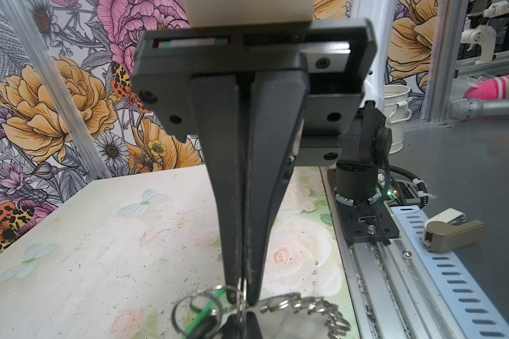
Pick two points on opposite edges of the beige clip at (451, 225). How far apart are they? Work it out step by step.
Actual size ~ 4.7 cm
Edges: (446, 210), (459, 247)
Size in the image = sqrt((459 - 446)**2 + (247 - 210)**2) = 39 px
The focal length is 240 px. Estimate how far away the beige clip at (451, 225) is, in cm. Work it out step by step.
Distance from the camera = focal length * actual size / size in the image = 240 * 4.7 / 39 = 28.9 cm
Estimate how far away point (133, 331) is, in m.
0.313
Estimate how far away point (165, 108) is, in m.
0.114
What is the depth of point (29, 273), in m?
0.468
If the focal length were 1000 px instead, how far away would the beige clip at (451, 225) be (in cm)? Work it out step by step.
Distance from the camera = focal length * actual size / size in the image = 1000 * 4.7 / 39 = 120.5 cm
